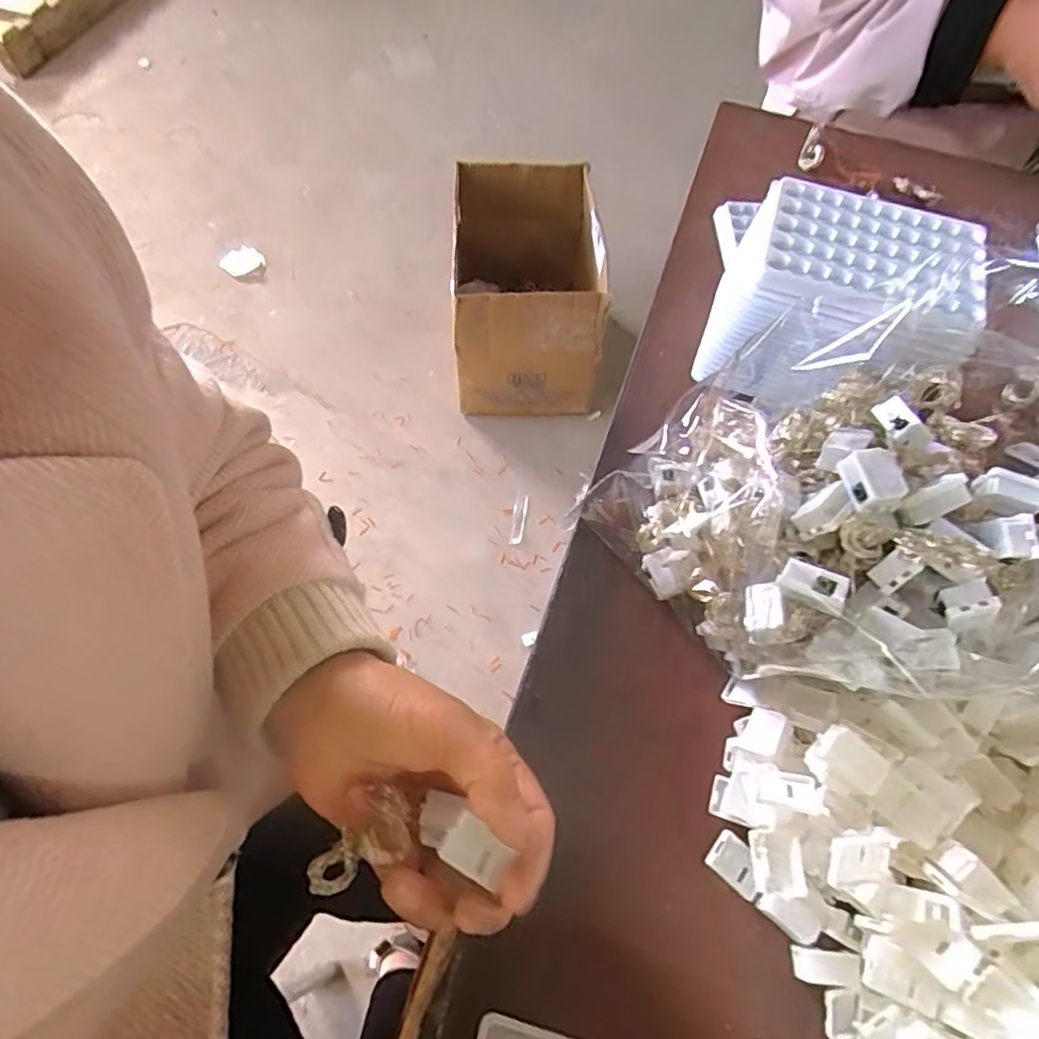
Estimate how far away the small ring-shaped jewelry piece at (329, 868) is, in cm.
25.2
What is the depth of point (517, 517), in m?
1.173
